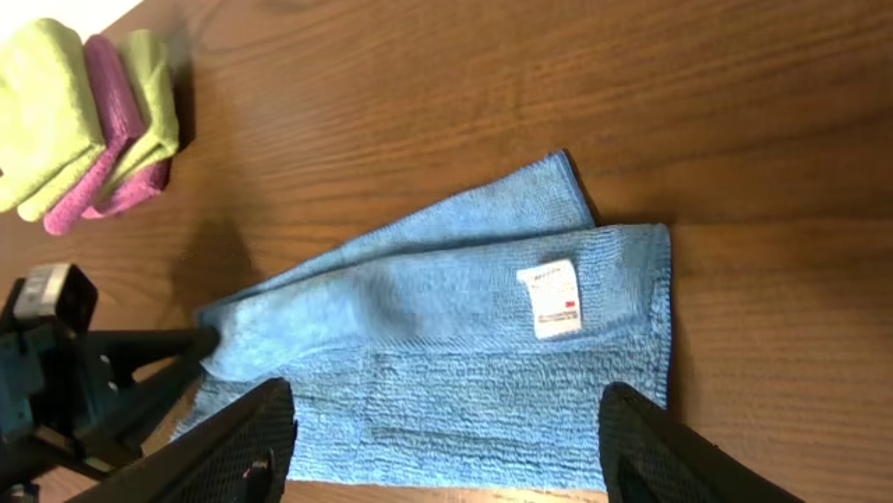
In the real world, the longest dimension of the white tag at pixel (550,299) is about 31 mm.
